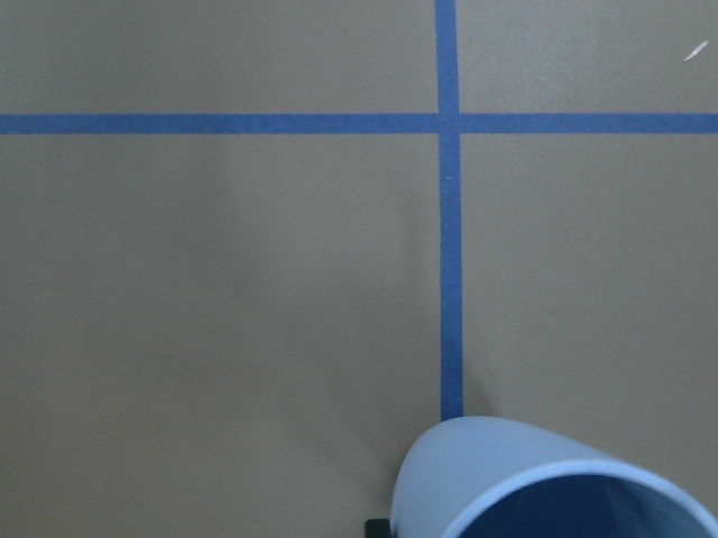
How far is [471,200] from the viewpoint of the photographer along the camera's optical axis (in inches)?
9.68

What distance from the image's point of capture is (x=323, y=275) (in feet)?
0.798

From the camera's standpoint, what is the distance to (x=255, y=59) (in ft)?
0.839

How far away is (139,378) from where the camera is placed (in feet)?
0.785

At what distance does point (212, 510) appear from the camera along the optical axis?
23.2 cm

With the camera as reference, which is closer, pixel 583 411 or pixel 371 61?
pixel 583 411

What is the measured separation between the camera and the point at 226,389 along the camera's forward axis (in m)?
0.238

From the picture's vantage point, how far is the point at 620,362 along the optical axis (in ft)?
0.775

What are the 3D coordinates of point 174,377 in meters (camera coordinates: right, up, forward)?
(-0.085, -0.048, 0.239)

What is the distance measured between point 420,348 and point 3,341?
0.194 metres

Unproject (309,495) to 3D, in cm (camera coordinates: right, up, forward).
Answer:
(-2.2, -10.0, 23.3)

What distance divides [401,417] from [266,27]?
19.9 cm

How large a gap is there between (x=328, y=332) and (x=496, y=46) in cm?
16.1

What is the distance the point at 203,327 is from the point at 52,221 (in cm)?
9.0

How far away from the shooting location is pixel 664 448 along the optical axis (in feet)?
0.759

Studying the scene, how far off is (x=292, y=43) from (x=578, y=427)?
22.6 cm

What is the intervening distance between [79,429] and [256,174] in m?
0.143

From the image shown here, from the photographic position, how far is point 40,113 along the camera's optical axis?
0.836ft

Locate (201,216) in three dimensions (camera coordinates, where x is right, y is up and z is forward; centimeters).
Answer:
(-7.5, 2.6, 24.7)
